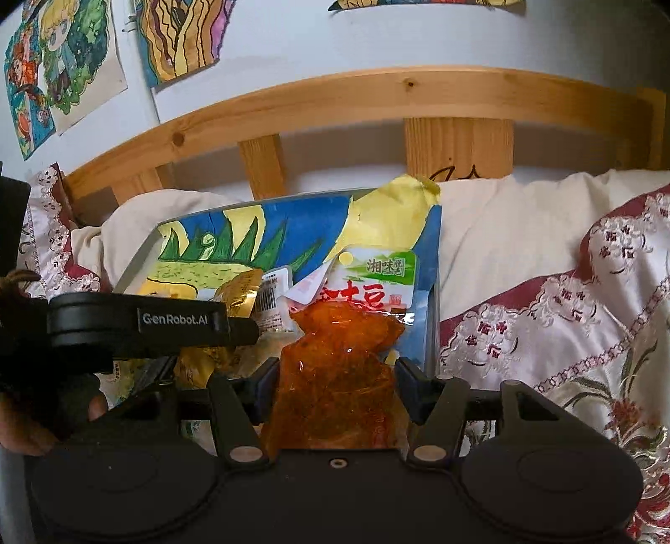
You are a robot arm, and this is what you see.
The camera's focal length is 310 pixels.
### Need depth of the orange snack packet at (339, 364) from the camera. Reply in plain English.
Its depth is about 0.134m.

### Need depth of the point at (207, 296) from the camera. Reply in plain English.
Its depth is about 0.292m.

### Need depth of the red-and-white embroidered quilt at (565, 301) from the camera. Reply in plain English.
Its depth is about 0.177m.

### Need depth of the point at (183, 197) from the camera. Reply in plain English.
Its depth is about 0.377m.

